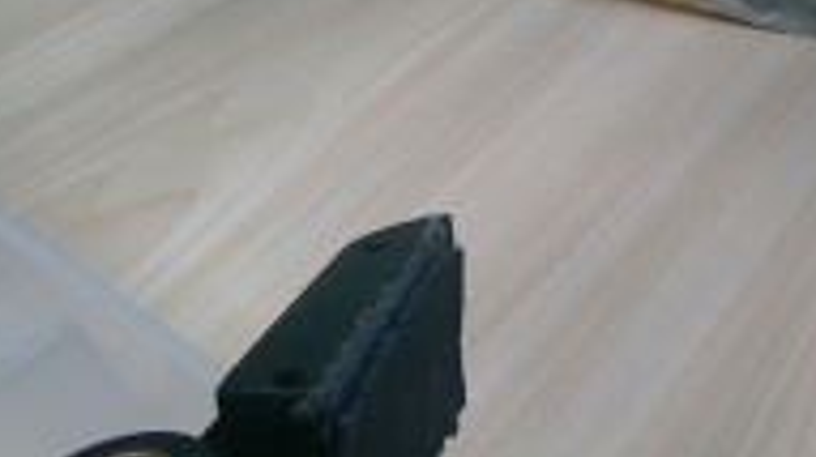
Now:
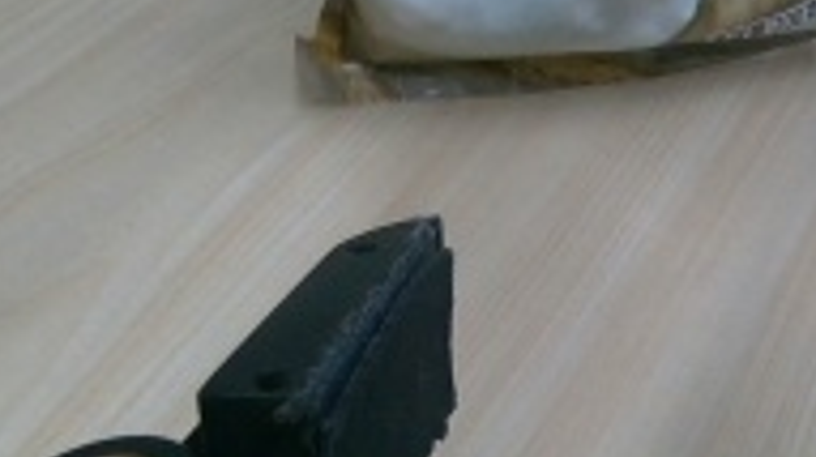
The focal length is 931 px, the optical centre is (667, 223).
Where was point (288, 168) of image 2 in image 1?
[447, 50]
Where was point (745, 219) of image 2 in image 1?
[805, 115]
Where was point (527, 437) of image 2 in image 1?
[624, 245]
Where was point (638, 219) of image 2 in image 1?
[719, 108]
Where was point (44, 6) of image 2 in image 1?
out of view
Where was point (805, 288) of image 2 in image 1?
out of view
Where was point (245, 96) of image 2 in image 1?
out of view
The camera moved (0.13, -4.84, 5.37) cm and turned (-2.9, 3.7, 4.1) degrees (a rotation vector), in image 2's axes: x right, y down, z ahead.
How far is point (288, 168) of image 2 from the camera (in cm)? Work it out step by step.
Match in image 1: (447, 50)
Lens distortion: small
With the camera's turn undone = (447, 50) rotated by (2.9, -3.7, -4.1) degrees = (366, 16)
Parallax in y = 16 − 168 = -152 px
Pixels from centre = 16 − 223 = -207 px
Depth = (focal length × move down − pixels from centre × move ahead) ÷ parallax = (931 × (-4.84) − (-207) × 5.37) ÷ (-152) = (-4506.04 − (-1111.59)) ÷ (-152) = -3394.45 ÷ (-152) = 22.3 cm
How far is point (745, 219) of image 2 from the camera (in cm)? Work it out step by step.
Match in image 1: (805, 115)
Lens distortion: small
With the camera's turn undone = (805, 115) rotated by (2.9, -3.7, -4.1) degrees = (735, 60)
Parallax in y = 60 − 219 = -159 px
Pixels from centre = 60 − 223 = -163 px
Depth = (focal length × move down − pixels from centre × move ahead) ÷ parallax = (931 × (-4.84) − (-163) × 5.37) ÷ (-159) = (-4506.04 − (-875.31)) ÷ (-159) = -3630.73 ÷ (-159) = 22.8 cm
